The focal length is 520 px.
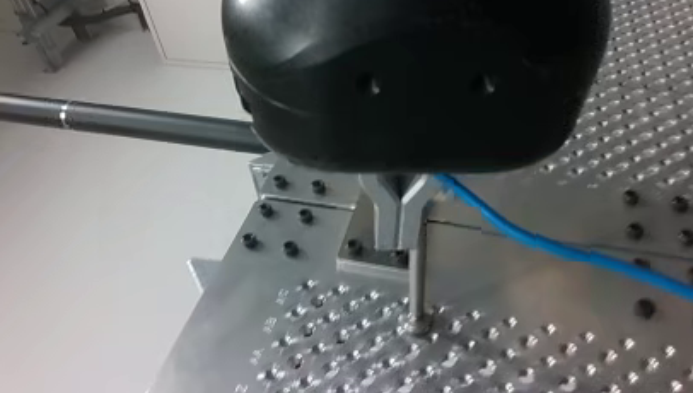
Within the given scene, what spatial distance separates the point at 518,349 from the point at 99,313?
46.11 inches

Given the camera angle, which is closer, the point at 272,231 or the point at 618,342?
the point at 618,342

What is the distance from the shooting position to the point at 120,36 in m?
2.109

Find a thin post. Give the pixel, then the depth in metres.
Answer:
(420, 277), 0.270 metres

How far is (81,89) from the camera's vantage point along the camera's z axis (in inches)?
72.73

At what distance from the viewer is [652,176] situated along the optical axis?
0.365 meters

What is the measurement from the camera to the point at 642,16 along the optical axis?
52.9 cm

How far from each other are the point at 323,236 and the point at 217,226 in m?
1.092

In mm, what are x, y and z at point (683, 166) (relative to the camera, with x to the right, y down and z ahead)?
(241, -21, 369)

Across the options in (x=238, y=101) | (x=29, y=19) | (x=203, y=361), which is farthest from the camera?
(x=29, y=19)

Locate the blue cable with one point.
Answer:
[545,245]

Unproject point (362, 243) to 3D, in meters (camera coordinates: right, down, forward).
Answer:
(0.011, 0.031, 0.337)

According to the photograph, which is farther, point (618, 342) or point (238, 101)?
point (238, 101)

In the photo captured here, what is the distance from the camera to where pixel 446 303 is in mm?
305

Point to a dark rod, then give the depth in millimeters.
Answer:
(144, 122), 513 millimeters

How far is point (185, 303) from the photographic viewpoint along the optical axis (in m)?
1.233

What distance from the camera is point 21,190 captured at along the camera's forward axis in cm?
154.3

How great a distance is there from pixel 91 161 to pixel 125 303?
22.73 inches

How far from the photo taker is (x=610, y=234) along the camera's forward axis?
0.331 meters

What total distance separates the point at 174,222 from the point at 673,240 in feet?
4.180
